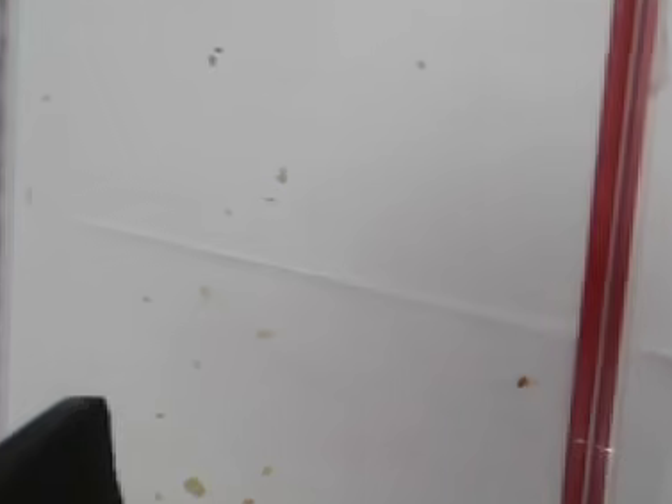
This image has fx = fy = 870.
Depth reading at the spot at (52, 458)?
0.104m
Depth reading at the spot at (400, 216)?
0.219m
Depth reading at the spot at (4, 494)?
0.095m
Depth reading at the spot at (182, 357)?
0.237m
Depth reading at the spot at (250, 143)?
0.225m
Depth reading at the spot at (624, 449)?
0.214m
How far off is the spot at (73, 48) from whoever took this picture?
0.231m
